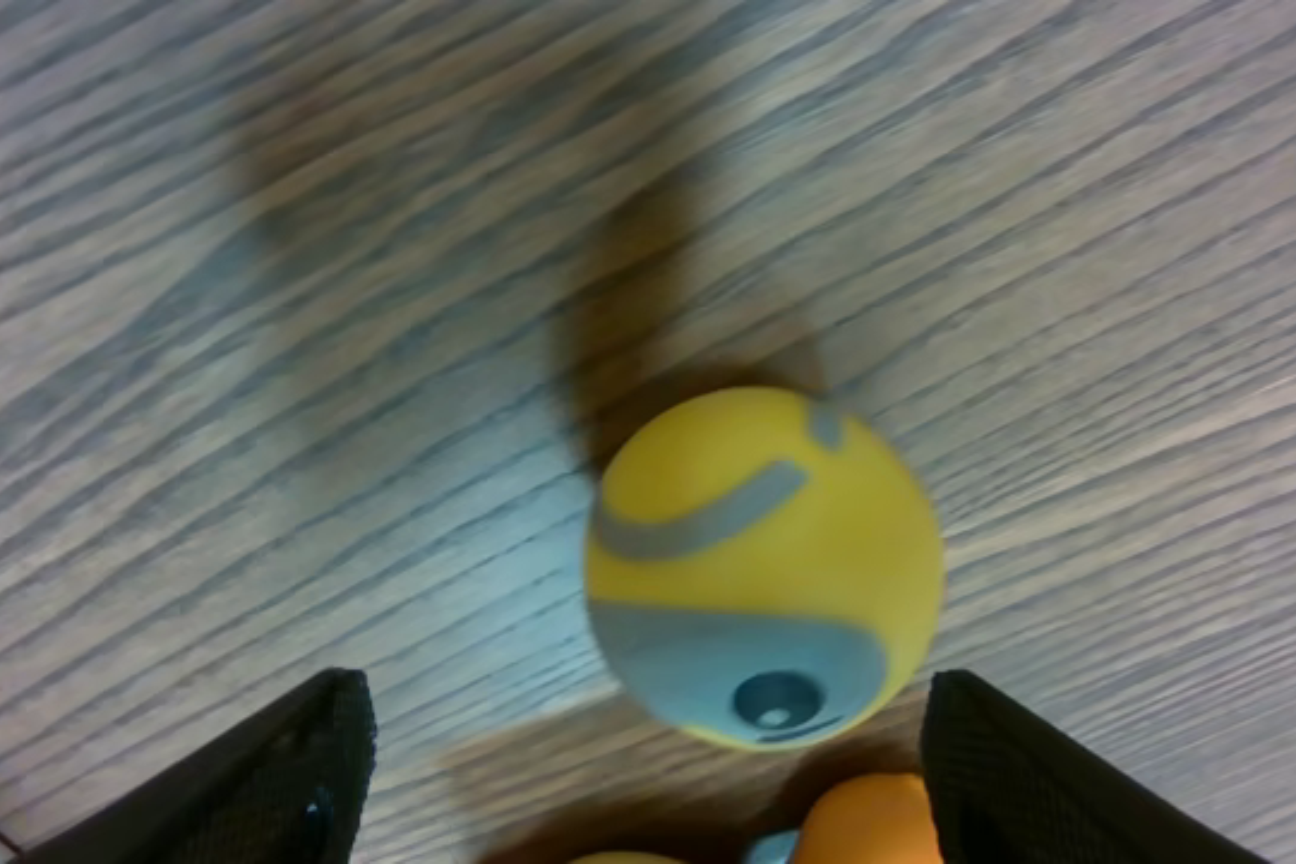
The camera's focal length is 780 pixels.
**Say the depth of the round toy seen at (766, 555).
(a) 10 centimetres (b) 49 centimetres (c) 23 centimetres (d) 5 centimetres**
(a) 10 centimetres

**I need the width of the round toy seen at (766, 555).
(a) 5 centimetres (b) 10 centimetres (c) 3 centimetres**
(a) 5 centimetres

